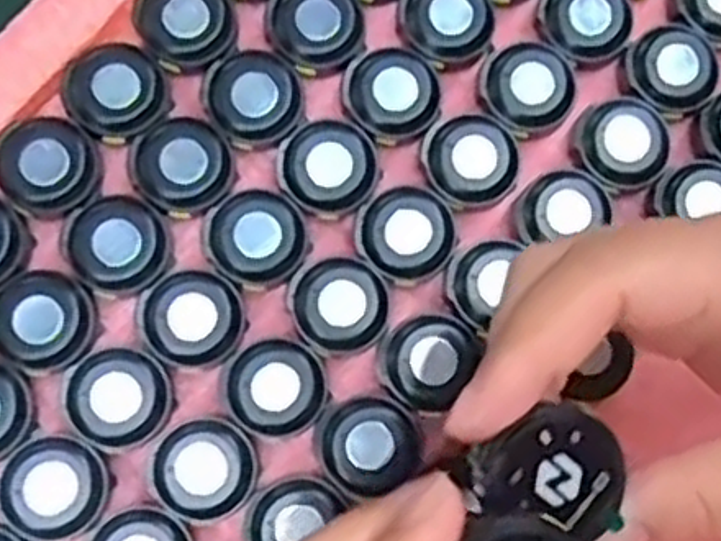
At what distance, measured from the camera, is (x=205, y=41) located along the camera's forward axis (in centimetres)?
31.4

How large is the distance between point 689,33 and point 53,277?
211 mm

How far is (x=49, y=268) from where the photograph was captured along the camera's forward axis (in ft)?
0.992

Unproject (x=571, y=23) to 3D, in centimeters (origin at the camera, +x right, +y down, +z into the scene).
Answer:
(6.7, -7.8, 32.1)

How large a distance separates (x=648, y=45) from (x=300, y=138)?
0.382 feet

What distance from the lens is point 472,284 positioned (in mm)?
303

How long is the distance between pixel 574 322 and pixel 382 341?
0.119 meters

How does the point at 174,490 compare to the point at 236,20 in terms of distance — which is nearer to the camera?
the point at 174,490

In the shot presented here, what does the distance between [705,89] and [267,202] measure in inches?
5.62

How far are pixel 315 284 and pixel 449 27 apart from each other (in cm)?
9.2

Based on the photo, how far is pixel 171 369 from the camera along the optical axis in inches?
11.82

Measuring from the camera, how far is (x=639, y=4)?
334 millimetres

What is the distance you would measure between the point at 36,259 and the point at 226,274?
0.056 metres

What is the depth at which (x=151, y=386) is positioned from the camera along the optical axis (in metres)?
0.295

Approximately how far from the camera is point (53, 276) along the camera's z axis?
30.0 centimetres

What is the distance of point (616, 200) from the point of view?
0.322 metres

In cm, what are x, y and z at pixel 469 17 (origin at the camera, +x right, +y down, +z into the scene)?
(3.4, -7.9, 32.0)

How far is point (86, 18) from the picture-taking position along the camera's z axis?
12.29 inches

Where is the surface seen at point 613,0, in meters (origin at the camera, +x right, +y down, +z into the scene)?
(0.081, -0.086, 0.323)

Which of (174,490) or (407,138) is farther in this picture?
(407,138)

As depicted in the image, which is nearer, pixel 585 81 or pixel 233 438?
pixel 233 438
